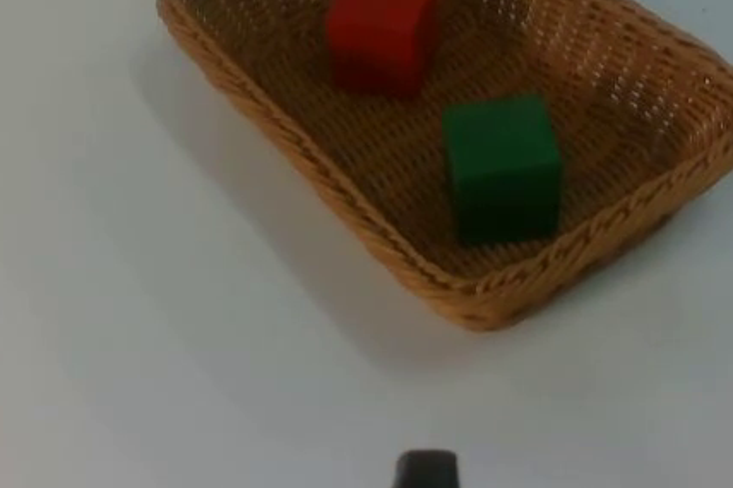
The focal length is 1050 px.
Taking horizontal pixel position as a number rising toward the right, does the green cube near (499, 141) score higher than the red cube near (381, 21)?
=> yes
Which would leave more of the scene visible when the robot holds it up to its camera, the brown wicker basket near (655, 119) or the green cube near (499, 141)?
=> the green cube
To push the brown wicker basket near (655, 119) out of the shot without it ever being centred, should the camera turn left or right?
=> left
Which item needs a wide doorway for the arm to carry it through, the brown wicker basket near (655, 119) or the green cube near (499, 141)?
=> the brown wicker basket
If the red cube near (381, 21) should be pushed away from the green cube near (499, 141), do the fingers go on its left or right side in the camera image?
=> right
